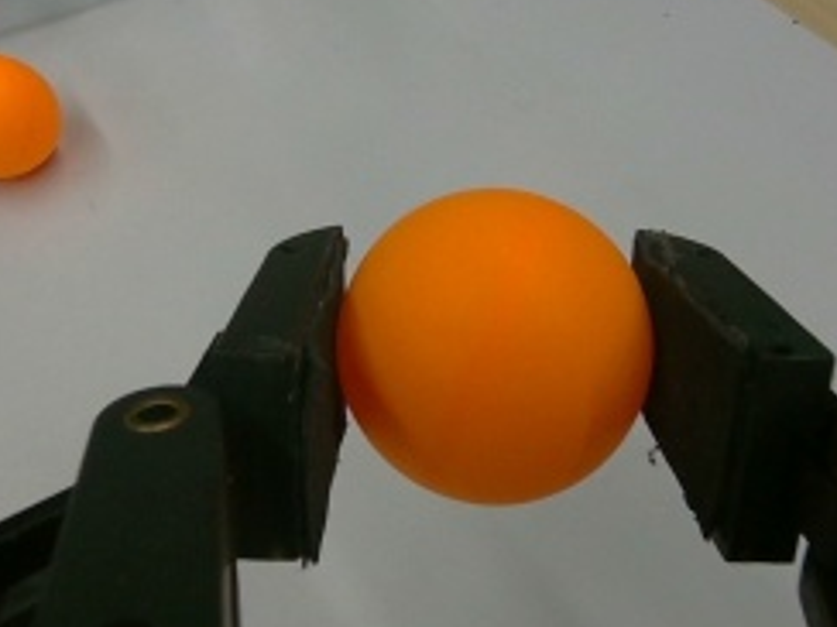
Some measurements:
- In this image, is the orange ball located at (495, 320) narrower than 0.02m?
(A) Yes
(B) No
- (B)
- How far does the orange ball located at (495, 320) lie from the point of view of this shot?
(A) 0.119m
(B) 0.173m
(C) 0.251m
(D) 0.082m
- (D)
